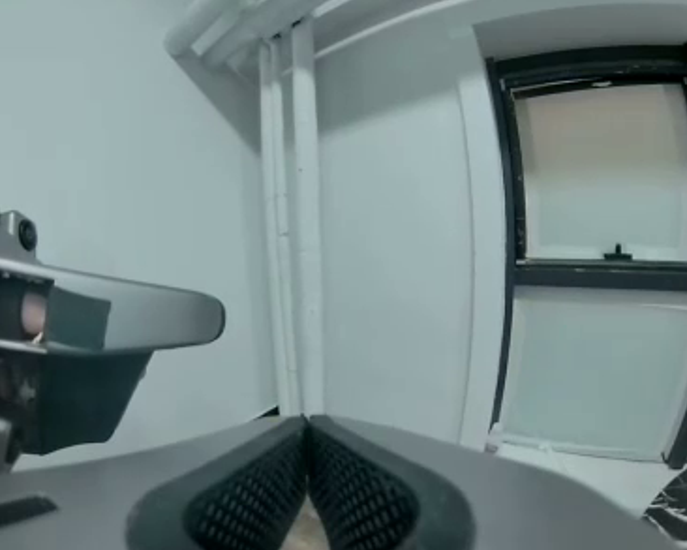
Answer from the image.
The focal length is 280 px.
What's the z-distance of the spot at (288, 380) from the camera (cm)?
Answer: Approx. 118 cm
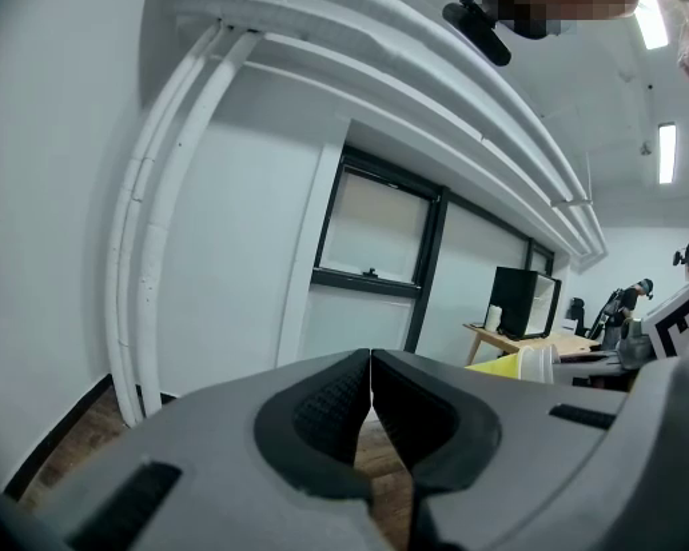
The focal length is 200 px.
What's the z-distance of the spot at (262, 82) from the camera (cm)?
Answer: Approx. 74 cm
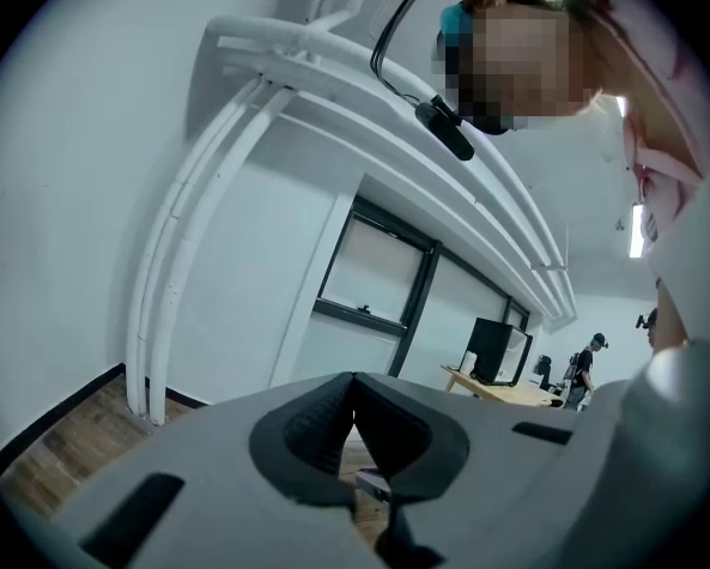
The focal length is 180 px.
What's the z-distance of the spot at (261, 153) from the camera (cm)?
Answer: Approx. 82 cm
